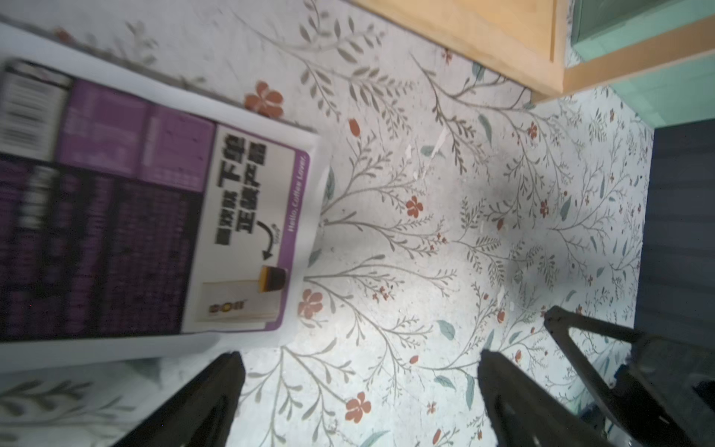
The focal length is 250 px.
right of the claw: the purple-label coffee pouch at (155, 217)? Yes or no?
no
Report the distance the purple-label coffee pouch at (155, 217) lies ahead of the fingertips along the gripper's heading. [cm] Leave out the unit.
1.9
